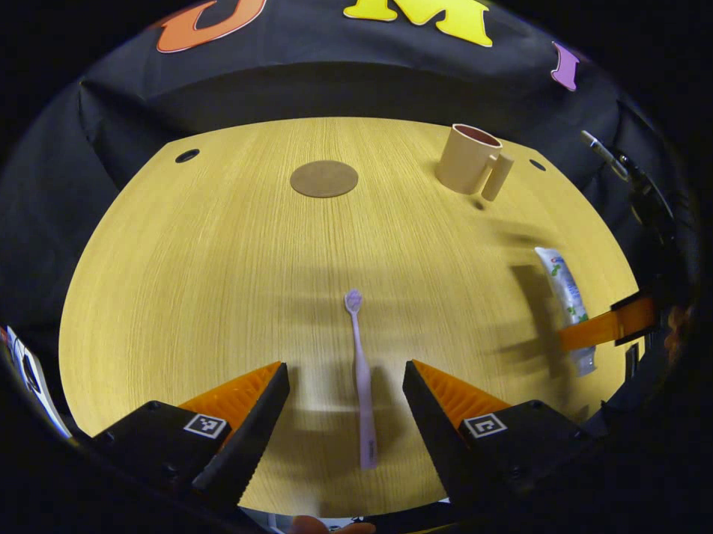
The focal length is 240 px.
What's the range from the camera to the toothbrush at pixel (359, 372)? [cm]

about 16.6 cm

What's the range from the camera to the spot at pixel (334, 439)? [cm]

about 13.7 cm

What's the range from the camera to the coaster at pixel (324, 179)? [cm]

about 29.6 cm

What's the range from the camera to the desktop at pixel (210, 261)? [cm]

about 21.4 cm

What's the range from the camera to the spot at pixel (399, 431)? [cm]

about 14.4 cm

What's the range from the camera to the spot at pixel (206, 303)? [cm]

about 18.9 cm

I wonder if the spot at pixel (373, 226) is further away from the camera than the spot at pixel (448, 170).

no

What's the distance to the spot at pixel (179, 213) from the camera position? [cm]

about 25.0 cm

